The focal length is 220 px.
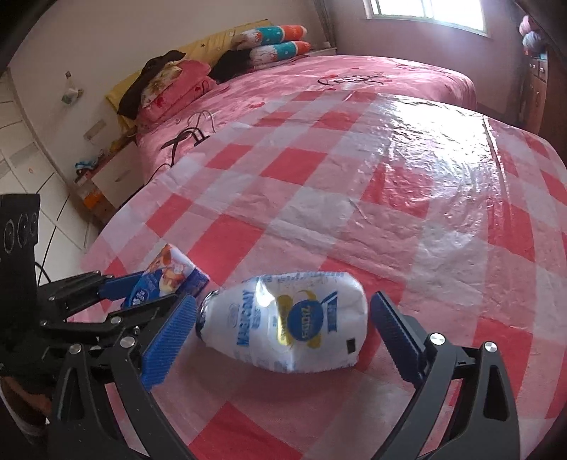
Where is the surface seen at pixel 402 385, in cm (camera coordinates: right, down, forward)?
(6.0, 7.8, 8.0)

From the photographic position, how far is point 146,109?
1.151m

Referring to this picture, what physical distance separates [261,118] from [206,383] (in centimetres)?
37.5

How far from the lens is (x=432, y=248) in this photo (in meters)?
0.122

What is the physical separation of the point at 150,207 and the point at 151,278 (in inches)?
5.91

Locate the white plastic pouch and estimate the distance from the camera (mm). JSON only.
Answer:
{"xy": [287, 324], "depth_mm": 100}

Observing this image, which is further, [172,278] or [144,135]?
[144,135]

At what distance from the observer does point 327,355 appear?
89mm

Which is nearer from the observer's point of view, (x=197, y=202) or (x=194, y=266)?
(x=194, y=266)

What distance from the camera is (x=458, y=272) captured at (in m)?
0.106

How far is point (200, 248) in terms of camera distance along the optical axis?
181 millimetres

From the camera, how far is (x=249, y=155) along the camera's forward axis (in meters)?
0.260

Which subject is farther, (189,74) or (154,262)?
(189,74)

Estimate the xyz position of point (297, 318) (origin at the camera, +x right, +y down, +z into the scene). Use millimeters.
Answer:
(6, 40, 100)

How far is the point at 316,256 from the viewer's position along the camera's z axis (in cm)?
14.6

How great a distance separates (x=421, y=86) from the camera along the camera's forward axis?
1.784ft

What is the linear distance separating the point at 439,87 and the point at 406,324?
38.08 inches

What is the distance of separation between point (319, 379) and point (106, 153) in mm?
2373
